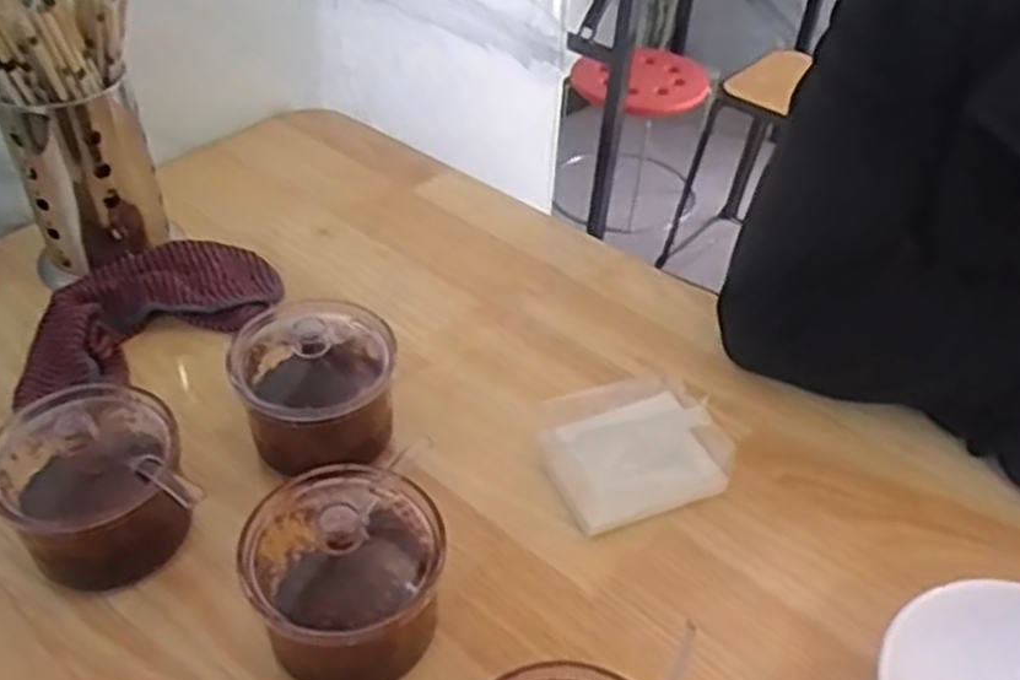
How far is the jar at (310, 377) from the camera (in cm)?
57.3
